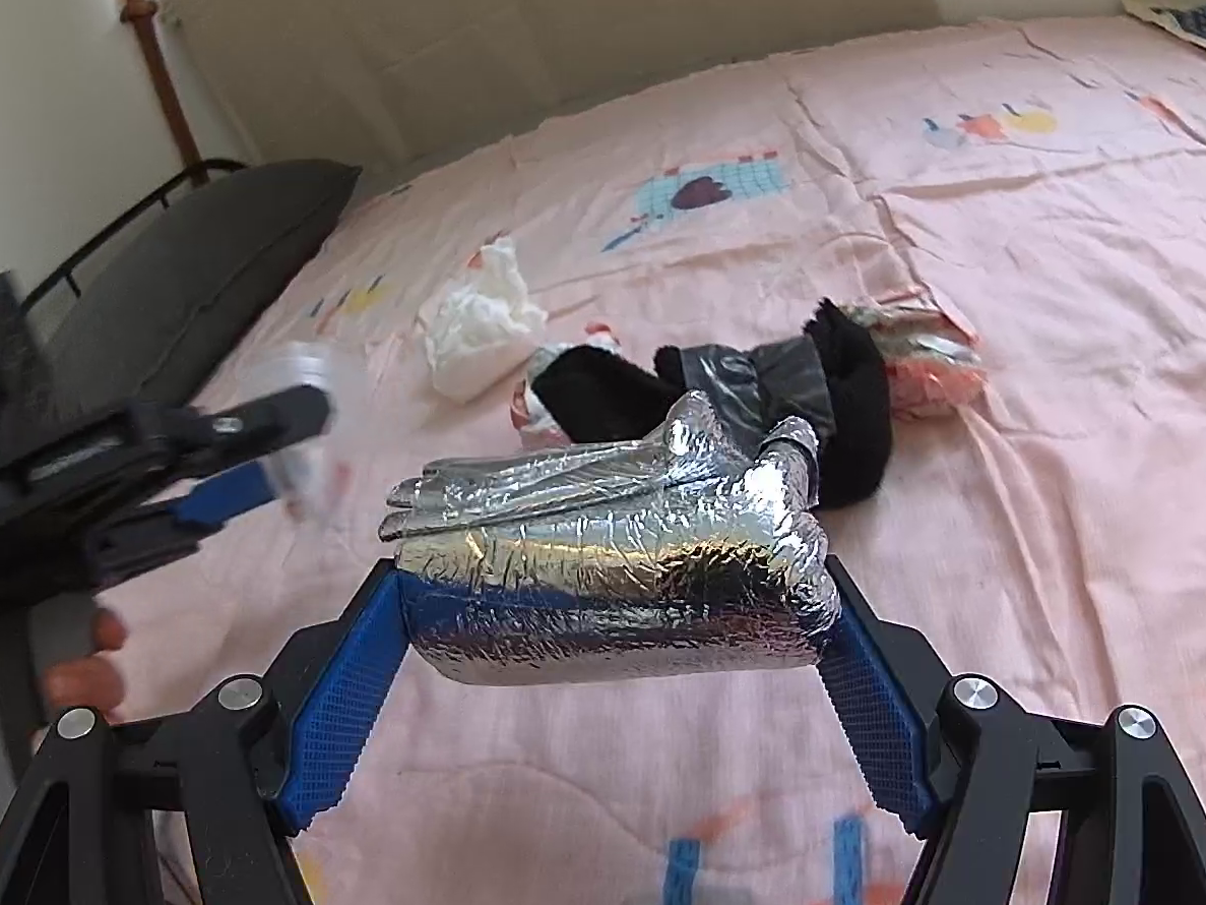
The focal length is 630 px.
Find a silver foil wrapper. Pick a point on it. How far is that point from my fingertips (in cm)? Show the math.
Where the fingertips would meet: pixel (603, 580), depth ≈ 12.9 cm
Silver foil wrapper: pixel (671, 553), depth ≈ 9.8 cm
Forward = object depth - fingertip depth = 9.8 - 12.9 = -3.1 cm
Right of the fingertips ≈ 1.1 cm
Down from the fingertips ≈ -1.3 cm
Total distance = √(forward² + right² + down²) = √((-3.1)² + 1.1² + (-1.3)²) = 3.5 cm
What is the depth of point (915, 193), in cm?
32.0
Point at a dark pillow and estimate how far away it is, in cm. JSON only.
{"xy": [174, 300], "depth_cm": 56.3}
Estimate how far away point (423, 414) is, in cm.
35.1
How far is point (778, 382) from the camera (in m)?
0.193
